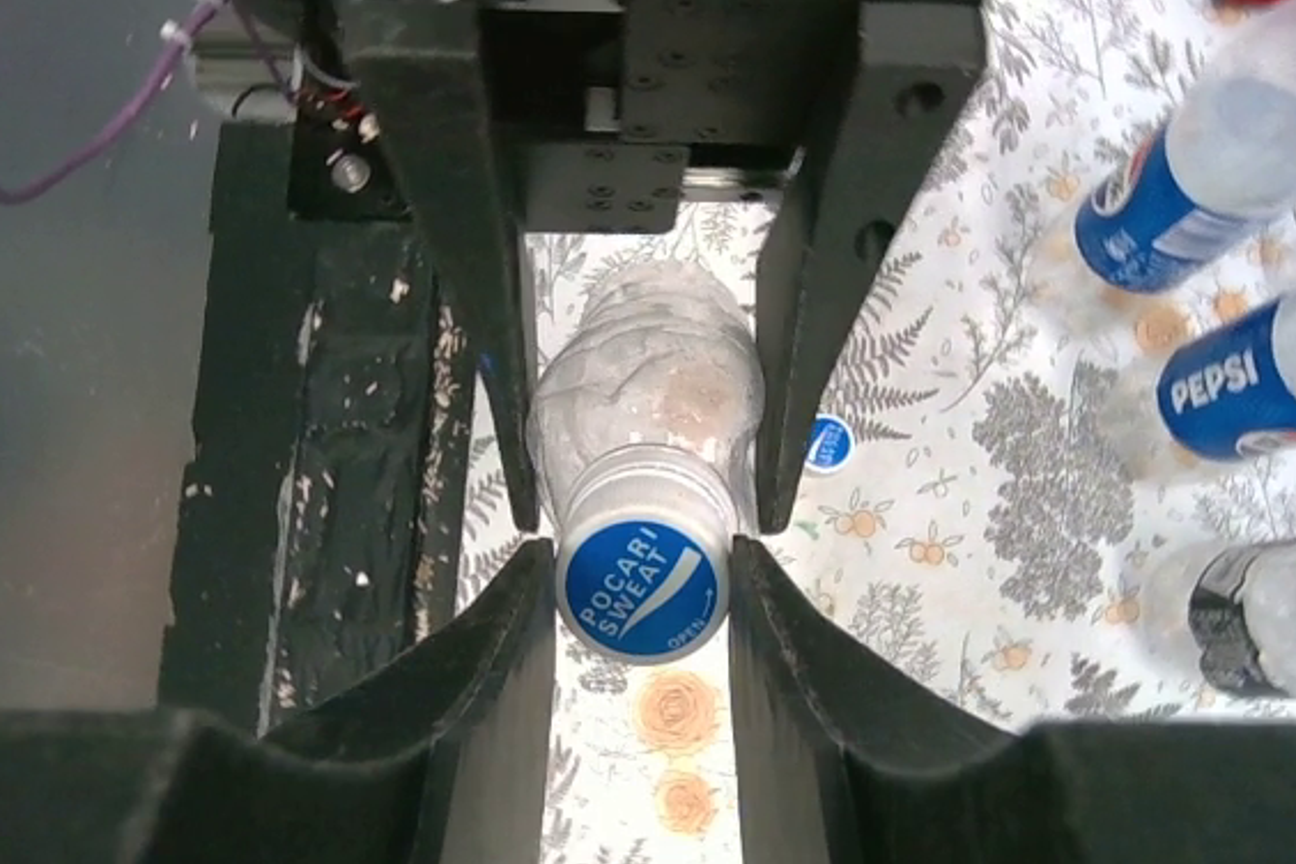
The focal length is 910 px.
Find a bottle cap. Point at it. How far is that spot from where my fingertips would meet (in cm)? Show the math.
Where the fingertips would meet: pixel (647, 558), depth ≈ 14.9 cm
Bottle cap: pixel (651, 511), depth ≈ 14.2 cm
Forward = object depth - fingertip depth = 14.2 - 14.9 = -0.7 cm
Right of the fingertips ≈ 0.1 cm
Down from the fingertips ≈ -0.8 cm
Distance = √(forward² + right² + down²) = √((-0.7)² + 0.1² + (-0.8)²) = 1.1 cm
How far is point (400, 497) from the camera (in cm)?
45.5
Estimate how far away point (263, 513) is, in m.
0.449
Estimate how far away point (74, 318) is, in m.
0.471
